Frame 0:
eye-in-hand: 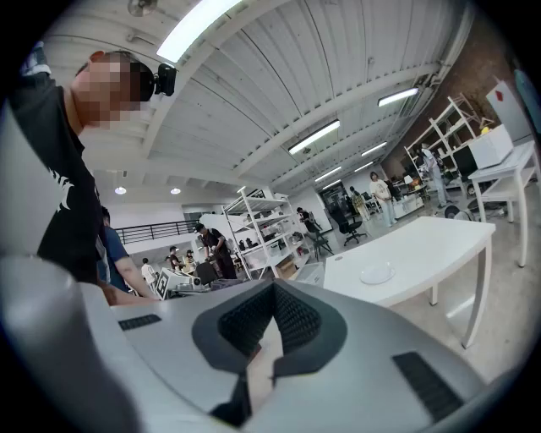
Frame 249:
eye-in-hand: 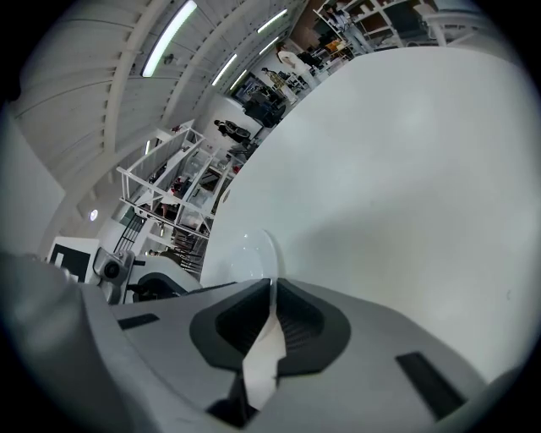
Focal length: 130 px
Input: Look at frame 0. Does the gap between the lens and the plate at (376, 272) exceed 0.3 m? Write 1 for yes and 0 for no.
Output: 1
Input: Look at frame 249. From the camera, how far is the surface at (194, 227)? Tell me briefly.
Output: The camera is 1.98 m from the surface at (194, 227).
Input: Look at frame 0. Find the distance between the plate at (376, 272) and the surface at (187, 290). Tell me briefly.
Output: About 0.72 m, straight-line.
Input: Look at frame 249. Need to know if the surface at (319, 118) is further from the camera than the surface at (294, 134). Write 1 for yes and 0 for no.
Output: 0
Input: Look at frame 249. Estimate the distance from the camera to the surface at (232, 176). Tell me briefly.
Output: Around 3.34 m.
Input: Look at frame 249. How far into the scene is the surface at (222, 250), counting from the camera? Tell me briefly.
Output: Close to 0.31 m.
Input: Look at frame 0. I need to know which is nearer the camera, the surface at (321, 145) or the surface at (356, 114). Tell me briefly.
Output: Pretty sure it's the surface at (356, 114).
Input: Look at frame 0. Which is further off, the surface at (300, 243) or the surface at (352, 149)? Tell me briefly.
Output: I'd go with the surface at (352, 149).
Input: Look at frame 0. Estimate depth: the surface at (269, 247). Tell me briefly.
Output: Roughly 2.24 m from the viewpoint.
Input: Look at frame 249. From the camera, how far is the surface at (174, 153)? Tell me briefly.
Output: 2.37 m from the camera.
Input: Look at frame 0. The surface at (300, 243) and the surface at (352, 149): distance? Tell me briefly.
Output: Roughly 4.58 m.
